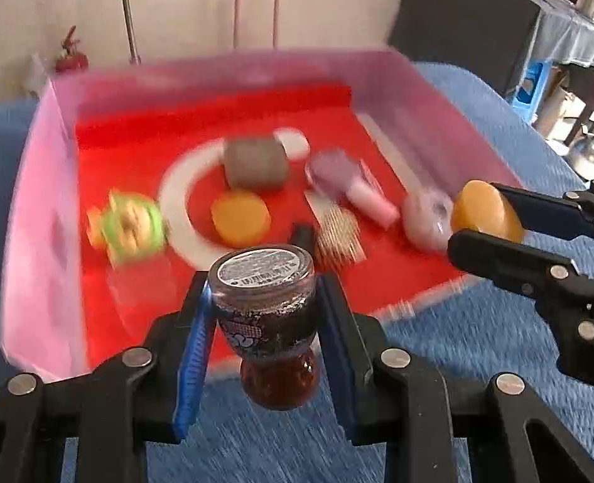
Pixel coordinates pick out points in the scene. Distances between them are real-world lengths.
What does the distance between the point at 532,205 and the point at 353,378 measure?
0.127 meters

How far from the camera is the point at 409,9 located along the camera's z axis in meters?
1.364

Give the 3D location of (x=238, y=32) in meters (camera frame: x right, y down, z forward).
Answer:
(-0.210, -0.772, 1.277)

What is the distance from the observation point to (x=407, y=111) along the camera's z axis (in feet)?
1.104

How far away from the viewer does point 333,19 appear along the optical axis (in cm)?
136.9

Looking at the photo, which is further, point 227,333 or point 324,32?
point 324,32

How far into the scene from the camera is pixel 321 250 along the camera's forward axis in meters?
0.246

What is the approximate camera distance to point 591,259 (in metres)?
0.298

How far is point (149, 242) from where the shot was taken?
0.718ft

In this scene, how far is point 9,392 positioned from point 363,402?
0.074 metres

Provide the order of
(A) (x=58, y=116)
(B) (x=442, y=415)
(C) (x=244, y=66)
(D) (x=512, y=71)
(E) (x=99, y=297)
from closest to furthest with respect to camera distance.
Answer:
(B) (x=442, y=415)
(E) (x=99, y=297)
(A) (x=58, y=116)
(C) (x=244, y=66)
(D) (x=512, y=71)

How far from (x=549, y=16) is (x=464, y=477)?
1280mm

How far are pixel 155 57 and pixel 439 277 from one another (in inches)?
53.46

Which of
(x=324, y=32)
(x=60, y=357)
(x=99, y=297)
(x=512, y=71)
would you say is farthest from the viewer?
(x=324, y=32)

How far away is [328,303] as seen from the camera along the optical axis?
0.352 feet

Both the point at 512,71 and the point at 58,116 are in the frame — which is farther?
the point at 512,71

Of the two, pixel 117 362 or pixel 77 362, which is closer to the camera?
pixel 117 362

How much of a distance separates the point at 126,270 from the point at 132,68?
15.4 cm

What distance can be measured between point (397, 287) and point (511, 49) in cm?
117.1

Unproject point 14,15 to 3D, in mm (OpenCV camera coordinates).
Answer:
(-953, -735, 881)

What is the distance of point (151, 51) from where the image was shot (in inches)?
47.90

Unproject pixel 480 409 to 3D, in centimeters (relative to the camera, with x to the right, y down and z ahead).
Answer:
(3.9, 3.7, 7.0)

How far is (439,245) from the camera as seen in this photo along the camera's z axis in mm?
263
